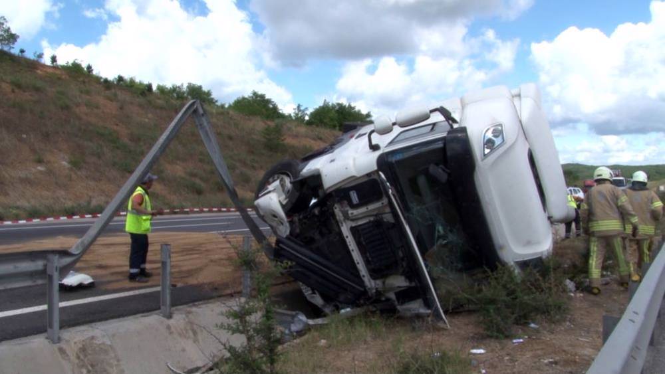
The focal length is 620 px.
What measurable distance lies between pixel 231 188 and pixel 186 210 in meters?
18.4

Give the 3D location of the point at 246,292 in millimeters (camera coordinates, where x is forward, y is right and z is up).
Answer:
(6391, -893, -1096)

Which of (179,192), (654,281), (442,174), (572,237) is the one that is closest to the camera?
(654,281)

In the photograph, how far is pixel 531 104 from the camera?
19.1 feet

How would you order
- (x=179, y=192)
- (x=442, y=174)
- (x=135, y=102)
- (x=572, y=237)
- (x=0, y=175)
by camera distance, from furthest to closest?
(x=135, y=102) > (x=179, y=192) > (x=0, y=175) > (x=572, y=237) > (x=442, y=174)

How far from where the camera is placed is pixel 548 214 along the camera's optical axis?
5.63 metres

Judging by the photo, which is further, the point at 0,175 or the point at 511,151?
the point at 0,175

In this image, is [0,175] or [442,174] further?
[0,175]

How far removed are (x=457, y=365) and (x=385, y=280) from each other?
1.54 meters

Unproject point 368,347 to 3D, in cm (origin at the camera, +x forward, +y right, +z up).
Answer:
(520, 30, -135)

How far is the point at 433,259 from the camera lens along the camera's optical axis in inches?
218

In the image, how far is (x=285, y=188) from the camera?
6199 millimetres

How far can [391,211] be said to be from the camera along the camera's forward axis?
5414mm

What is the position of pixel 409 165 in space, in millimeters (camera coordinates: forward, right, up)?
(5352, 667, 185)

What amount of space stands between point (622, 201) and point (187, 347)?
5558mm

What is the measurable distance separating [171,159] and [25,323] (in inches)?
1189

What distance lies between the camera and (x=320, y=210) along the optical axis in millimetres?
5961

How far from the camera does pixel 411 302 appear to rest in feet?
18.4

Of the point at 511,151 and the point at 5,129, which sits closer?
the point at 511,151

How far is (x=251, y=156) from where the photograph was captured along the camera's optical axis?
1625 inches

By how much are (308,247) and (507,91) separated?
2.43 metres

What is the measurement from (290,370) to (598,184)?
531 cm

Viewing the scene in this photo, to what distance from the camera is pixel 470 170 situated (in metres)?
5.25
